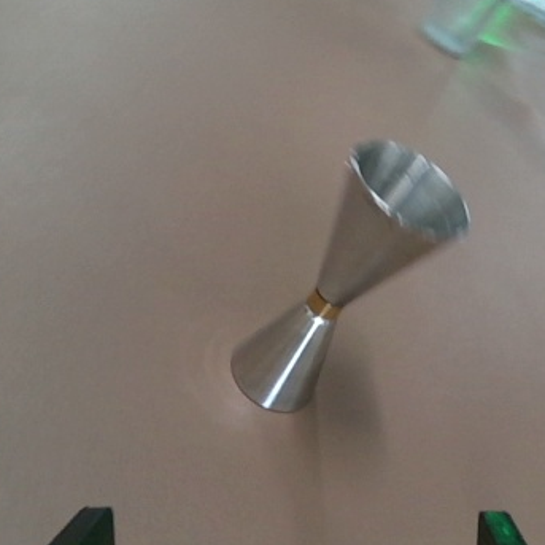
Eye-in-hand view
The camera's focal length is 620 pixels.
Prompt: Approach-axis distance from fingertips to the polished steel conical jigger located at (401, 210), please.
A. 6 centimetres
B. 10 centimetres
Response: A. 6 centimetres

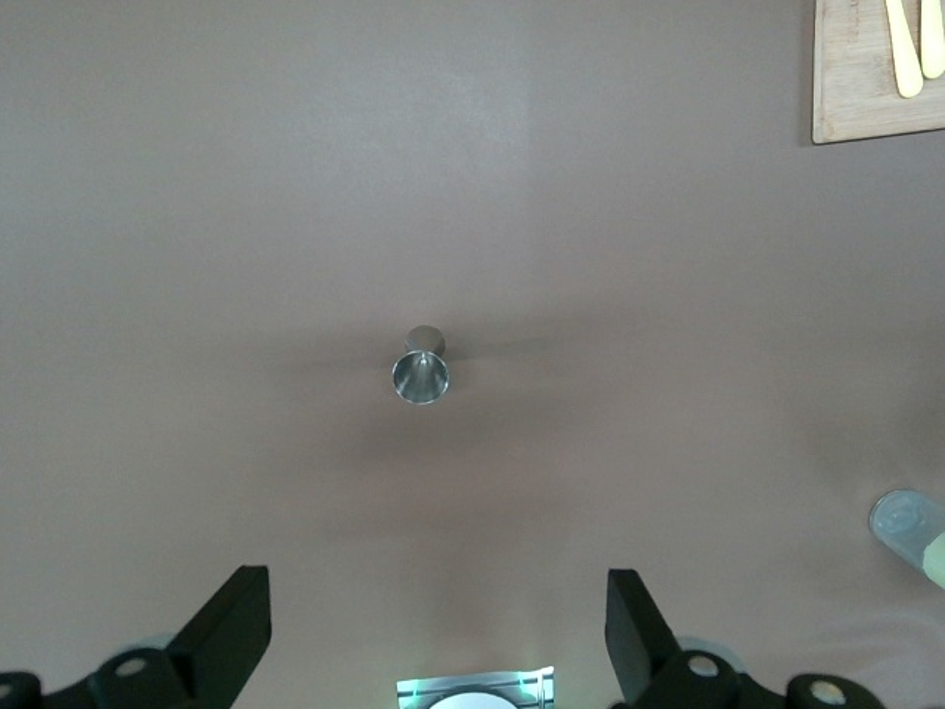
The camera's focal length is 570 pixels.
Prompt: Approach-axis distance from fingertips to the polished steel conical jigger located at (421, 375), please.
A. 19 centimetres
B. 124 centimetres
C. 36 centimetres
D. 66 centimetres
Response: C. 36 centimetres

